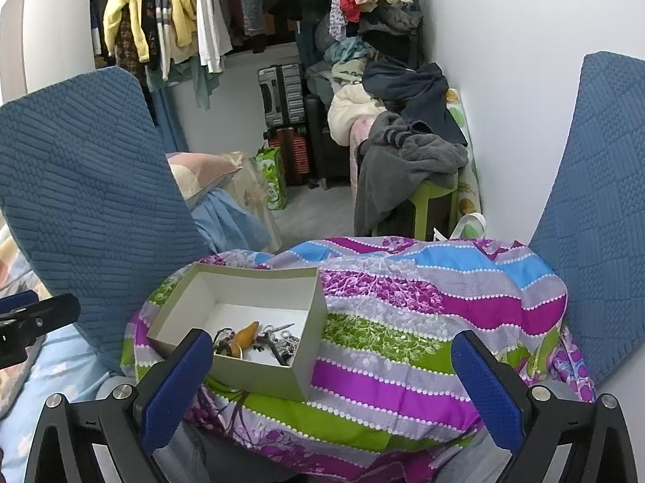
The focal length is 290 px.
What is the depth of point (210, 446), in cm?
34.9
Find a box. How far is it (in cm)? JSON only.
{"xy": [268, 158], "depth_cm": 152.5}
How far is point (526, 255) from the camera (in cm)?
49.8
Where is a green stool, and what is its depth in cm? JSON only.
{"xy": [428, 191], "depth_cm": 85.9}
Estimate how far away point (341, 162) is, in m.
1.736
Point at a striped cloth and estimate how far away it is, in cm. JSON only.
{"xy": [387, 411], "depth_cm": 34.3}
